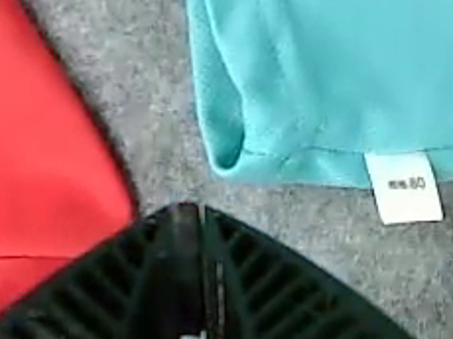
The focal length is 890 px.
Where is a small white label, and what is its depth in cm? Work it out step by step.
Pixel: (410, 186)
Opposite edges: (396, 155), (413, 222)
Size in the image = √((413 − 396)² + (222 − 155)²) = 69 px
Physical size ≈ 1.7 cm
Distance from the camera = focal length × physical size ÷ size in the image = 890 × 1.7 ÷ 69 = 21.9 cm
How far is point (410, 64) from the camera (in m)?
0.212
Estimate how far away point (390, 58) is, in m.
0.212
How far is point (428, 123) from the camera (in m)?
0.214
